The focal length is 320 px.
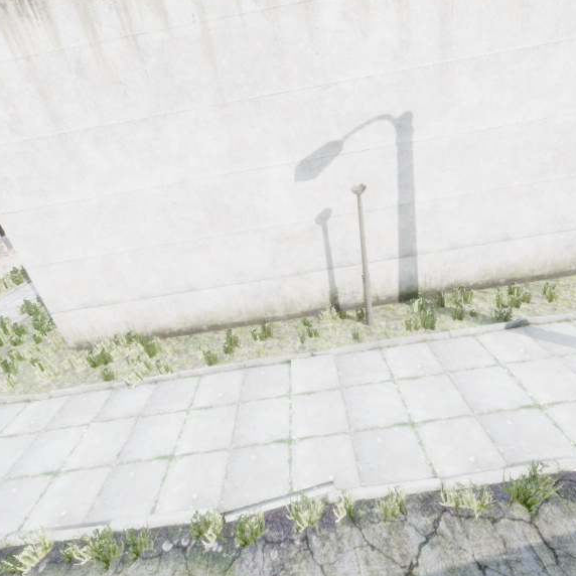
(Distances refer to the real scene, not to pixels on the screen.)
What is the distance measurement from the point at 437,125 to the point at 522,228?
11.1 feet

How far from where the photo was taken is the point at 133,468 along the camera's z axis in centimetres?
546

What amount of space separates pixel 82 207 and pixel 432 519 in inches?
345

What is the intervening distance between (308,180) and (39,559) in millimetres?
7597

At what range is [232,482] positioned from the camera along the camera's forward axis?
4.91 m

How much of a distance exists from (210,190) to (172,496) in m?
5.83

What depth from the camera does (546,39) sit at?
604 cm

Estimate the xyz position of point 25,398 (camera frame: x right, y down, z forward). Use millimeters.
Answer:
(-5960, 2490, 7593)

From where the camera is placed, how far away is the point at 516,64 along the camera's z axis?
6226 millimetres

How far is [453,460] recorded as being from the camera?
4.56m

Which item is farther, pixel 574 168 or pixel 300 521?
pixel 574 168

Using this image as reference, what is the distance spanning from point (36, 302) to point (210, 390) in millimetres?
11124

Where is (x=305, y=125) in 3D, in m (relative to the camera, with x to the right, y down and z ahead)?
(0.38, -3.47, 6.73)

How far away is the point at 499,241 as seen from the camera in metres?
7.82

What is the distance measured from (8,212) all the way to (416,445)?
9.70 meters

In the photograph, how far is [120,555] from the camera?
14.2 ft

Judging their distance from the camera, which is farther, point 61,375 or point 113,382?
point 61,375

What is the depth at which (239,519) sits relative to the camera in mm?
4148

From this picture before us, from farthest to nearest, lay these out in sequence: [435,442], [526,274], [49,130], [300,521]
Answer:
[526,274]
[49,130]
[435,442]
[300,521]

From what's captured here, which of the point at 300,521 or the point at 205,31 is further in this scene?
the point at 205,31

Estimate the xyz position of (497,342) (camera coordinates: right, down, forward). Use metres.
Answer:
(4.30, 1.11, 6.50)

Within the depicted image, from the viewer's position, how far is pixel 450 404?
17.7ft

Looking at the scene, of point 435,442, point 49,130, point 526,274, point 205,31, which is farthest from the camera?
point 526,274
